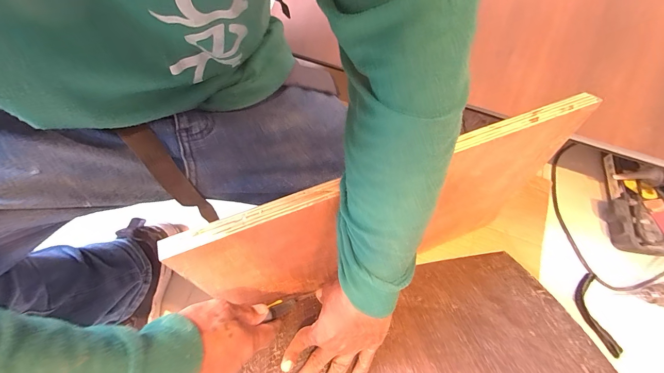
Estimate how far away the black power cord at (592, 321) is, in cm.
56.2
